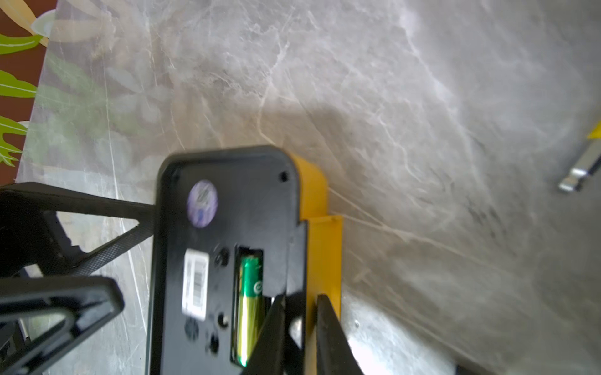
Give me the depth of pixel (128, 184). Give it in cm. Around 22.1 cm
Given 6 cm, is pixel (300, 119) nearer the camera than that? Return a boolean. False
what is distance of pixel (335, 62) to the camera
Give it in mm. Around 128 mm
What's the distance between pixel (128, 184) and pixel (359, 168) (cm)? Around 23.7 cm
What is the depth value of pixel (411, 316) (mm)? Around 104 mm
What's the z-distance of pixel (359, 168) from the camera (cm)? Around 11.9 cm
